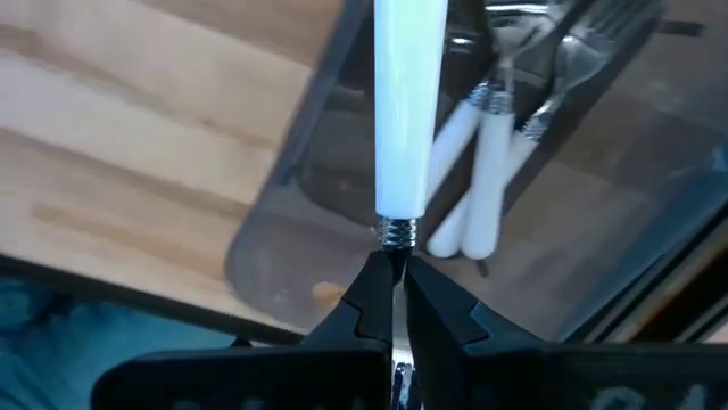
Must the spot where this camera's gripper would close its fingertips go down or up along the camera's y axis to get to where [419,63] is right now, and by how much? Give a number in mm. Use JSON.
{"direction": "up", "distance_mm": 51}

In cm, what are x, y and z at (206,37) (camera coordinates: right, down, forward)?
(-7.8, -8.0, 17.4)

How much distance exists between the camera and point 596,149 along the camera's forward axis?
198 millimetres

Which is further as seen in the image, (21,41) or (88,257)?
(88,257)

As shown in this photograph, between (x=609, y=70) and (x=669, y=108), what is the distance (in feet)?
0.136

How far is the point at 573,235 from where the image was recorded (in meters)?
0.227

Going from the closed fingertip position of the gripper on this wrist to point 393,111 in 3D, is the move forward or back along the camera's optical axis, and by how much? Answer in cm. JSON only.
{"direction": "back", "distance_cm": 2.0}

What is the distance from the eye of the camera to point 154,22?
171 millimetres

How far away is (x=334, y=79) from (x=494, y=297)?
17.7cm

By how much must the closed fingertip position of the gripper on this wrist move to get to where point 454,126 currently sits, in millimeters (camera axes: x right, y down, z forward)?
(31, -58, 77)

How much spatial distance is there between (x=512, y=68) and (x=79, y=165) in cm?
24.1

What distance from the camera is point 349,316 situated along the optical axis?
67 mm

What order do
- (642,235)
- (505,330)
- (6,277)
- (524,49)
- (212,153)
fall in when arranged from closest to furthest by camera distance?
(505,330) → (524,49) → (212,153) → (642,235) → (6,277)

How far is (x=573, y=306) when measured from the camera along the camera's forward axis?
257 mm

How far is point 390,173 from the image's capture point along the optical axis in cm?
9.5

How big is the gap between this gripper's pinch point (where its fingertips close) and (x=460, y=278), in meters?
0.148

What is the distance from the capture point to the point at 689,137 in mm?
194

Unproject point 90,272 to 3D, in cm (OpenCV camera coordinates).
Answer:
(-19.1, 4.6, 24.9)

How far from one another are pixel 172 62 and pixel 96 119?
57 millimetres

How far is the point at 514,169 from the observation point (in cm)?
19.5

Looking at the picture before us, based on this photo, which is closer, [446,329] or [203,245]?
[446,329]

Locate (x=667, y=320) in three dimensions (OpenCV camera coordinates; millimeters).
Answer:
(210, 82, 260)

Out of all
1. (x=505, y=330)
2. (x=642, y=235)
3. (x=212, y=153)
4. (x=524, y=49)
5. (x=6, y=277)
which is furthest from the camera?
(x=6, y=277)

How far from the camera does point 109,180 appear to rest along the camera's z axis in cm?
21.3

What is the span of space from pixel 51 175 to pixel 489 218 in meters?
0.252

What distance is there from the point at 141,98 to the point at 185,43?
0.130ft

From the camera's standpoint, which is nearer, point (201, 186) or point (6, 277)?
point (201, 186)
